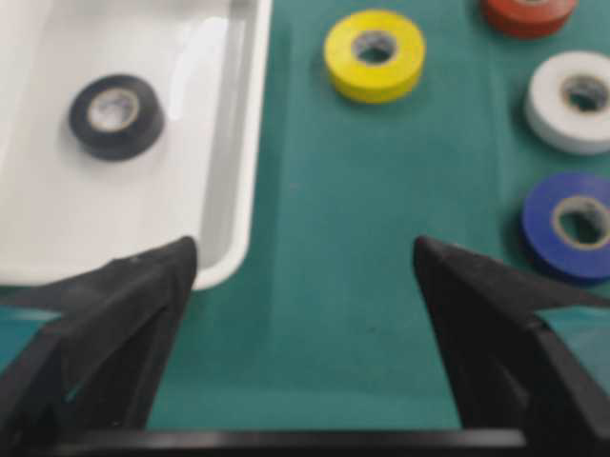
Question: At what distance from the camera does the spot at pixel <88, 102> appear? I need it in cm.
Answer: 45.1 cm

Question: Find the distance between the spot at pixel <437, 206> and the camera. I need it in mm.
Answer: 420 mm

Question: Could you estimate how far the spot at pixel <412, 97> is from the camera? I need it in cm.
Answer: 46.1 cm

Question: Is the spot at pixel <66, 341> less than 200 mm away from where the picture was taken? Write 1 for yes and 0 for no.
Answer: 1

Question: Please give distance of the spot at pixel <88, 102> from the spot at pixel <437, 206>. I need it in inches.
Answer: 10.5 in

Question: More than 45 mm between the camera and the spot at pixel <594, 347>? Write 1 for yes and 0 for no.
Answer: 1

